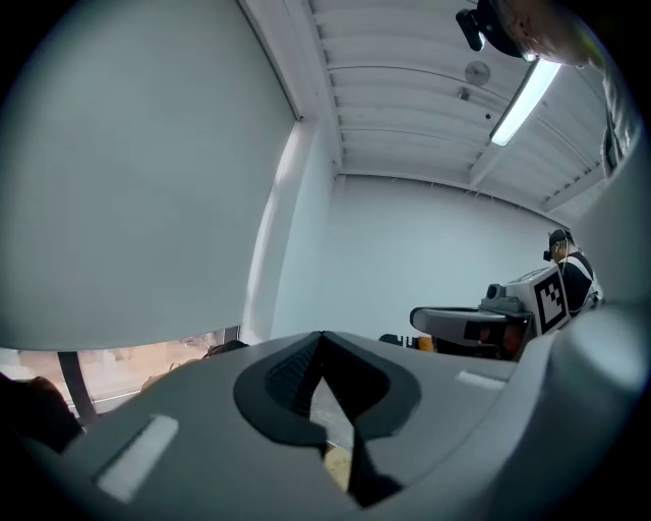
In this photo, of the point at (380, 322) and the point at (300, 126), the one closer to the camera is the point at (300, 126).
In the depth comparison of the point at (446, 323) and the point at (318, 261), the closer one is the point at (446, 323).
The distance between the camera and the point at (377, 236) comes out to 180 cm.
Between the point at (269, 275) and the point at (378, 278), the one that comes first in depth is the point at (269, 275).
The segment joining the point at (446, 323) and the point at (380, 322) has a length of 175 cm.
